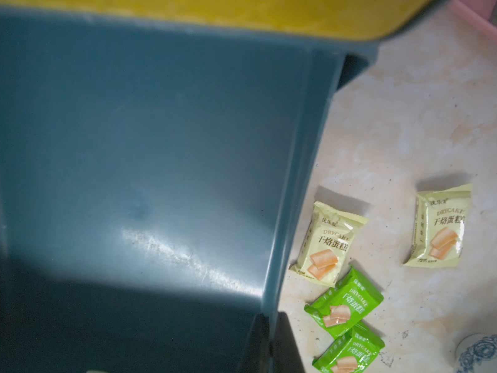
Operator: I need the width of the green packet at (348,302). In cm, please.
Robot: It's about 4.5 centimeters across.
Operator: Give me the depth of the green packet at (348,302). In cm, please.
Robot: It's roughly 22.8 centimeters from the lens.
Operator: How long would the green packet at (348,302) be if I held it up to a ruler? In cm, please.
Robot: My estimate is 7.1 centimeters.
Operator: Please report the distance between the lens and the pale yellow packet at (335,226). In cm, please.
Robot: That's 20.7 centimeters.
